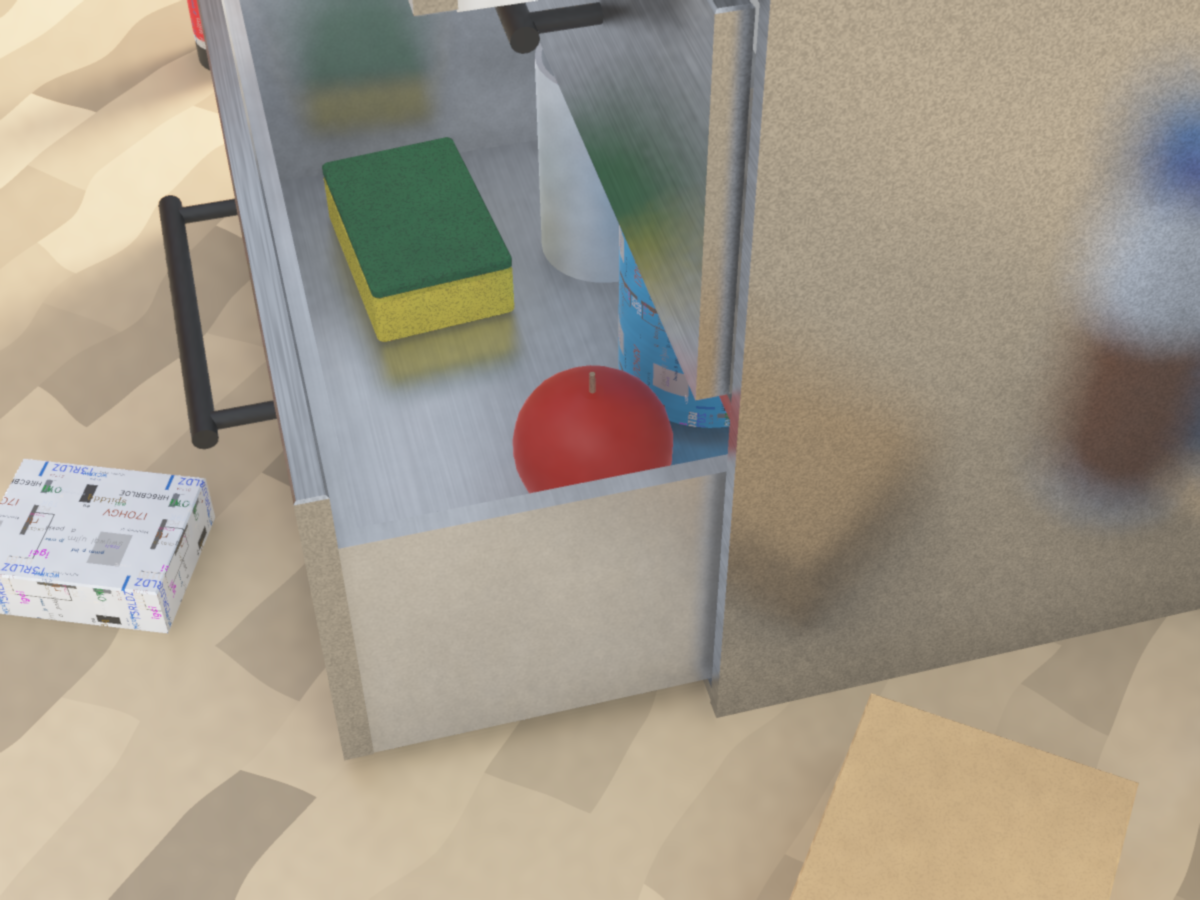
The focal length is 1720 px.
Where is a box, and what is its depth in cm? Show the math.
Position in the image: (100, 544)
Edge pixels: (95, 624), (112, 468)
Size in the image = sqrt((112 - 95)^2 + (624 - 468)^2) = 157 px
True size ≈ 7.2 cm
Depth = focal length * true size / size in the image = 1720 * 7.2 / 157 = 78.9 cm
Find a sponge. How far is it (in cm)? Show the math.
Position in the image: (418, 239)
Edge pixels: (344, 254), (492, 219)
Size in the image = sqrt((492 - 344)^2 + (254 - 219)^2) = 152 px
True size ≈ 7.6 cm
Depth = focal length * true size / size in the image = 1720 * 7.6 / 152 = 86.0 cm
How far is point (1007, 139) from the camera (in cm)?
52.4
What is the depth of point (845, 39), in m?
0.482
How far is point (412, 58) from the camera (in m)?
0.907
